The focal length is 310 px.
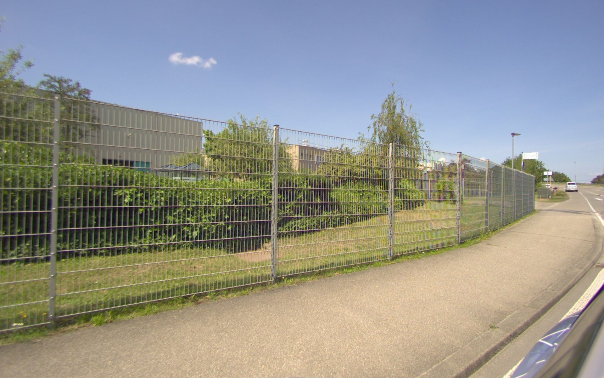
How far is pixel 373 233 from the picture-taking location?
7.84 m

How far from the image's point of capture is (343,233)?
7.58 meters

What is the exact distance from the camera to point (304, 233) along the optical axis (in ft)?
24.1

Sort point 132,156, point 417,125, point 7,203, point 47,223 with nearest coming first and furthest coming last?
1. point 7,203
2. point 47,223
3. point 417,125
4. point 132,156

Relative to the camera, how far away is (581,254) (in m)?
6.60

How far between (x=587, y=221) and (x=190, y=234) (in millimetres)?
15454

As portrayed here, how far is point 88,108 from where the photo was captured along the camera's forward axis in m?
37.4

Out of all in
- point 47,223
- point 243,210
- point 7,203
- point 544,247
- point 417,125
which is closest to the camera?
point 7,203

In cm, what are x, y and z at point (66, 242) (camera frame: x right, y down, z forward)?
(-345, 81, 465)

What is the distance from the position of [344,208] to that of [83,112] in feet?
124

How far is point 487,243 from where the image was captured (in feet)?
24.0

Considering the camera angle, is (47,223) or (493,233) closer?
(47,223)

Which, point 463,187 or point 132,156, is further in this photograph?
point 132,156

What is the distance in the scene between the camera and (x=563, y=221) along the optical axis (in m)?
12.6

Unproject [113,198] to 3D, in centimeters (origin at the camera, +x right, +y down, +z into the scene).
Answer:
(-312, 22, 527)

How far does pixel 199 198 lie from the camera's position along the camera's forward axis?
6.22 meters

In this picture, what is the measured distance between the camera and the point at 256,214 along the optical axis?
6.70 m

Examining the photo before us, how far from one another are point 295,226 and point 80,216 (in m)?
4.15

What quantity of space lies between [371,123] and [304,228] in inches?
742

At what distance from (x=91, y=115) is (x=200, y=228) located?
3795 centimetres

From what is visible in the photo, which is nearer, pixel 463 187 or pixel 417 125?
pixel 463 187

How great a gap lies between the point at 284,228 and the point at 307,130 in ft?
10.2

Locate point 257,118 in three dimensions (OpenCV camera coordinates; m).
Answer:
(-1.86, -2.95, 14.31)
